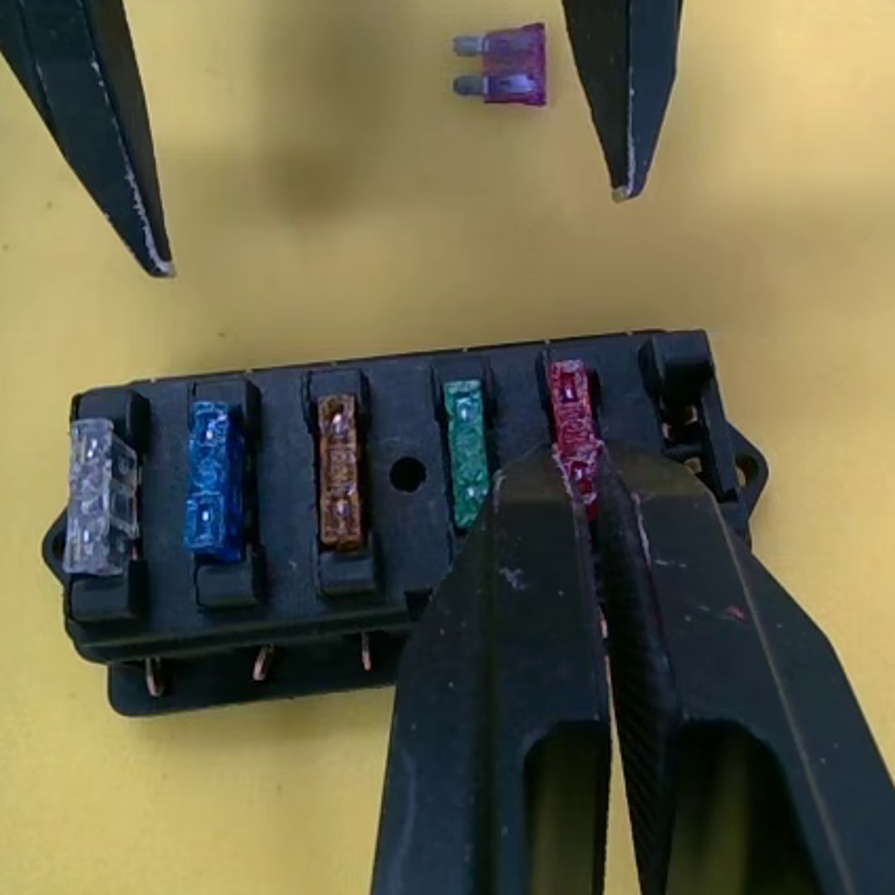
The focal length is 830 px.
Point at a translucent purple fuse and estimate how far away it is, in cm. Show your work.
Position in the image: (512, 66)
Edge pixels: (500, 30), (500, 104)
Apparent span = 104 - 30 = 74 px
Real span ≈ 1.5 cm
Depth = focal length · real span / apparent span = 830 · 1.5 / 74 = 16.8 cm
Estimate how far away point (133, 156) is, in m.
0.118
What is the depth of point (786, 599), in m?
0.069
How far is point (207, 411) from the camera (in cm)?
11.1
